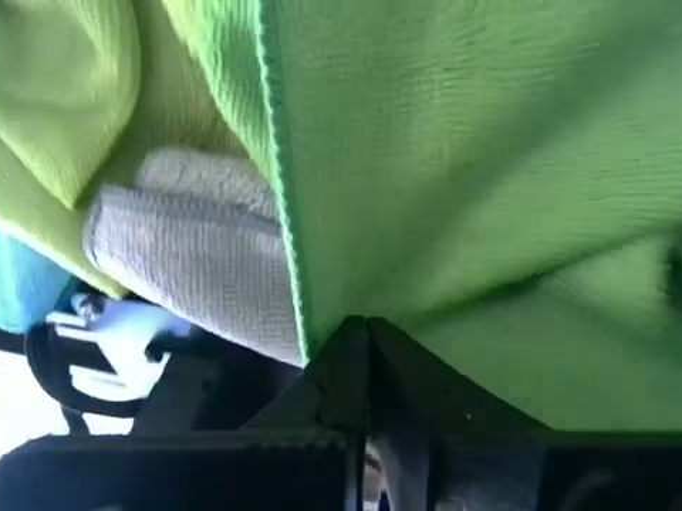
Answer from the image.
farther from lens, the spot at 36,351 or the spot at 412,386: spot at 36,351
camera range to the spot at 402,416 (cm): 7.4
distance from the spot at 36,351 to the spot at 402,416 (cm): 21.0
farther target (the spot at 453,374, the spot at 250,396): spot at 250,396
distance camera to the spot at 654,129 (cm): 10.8
the spot at 4,342 / the spot at 654,129 distance (cm): 33.6
d(the spot at 250,396, the spot at 412,386) (cm): 14.7
